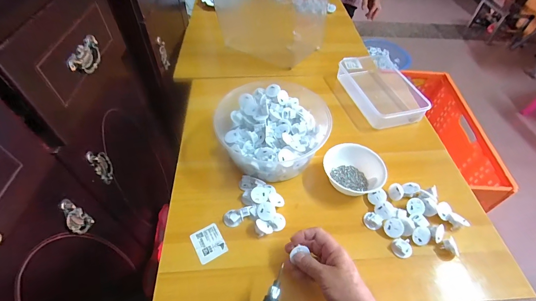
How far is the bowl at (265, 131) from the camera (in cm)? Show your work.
Edge pixels: (214, 129), (332, 129)
Actual size ≈ 25.5 cm
Size in pixels = 332 - 214 = 118 px
Focal length ≈ 270 px
Distance from the camera = focal length × actual size / size in pixels = 270 × 25.5 / 118 = 58.3 cm
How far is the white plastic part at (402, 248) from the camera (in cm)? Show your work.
Edge pixels: (390, 248), (412, 248)
Actual size ≈ 3.8 cm
Size in pixels = 412 - 390 = 22 px
Distance from the camera = focal length × actual size / size in pixels = 270 × 3.8 / 22 = 46.6 cm
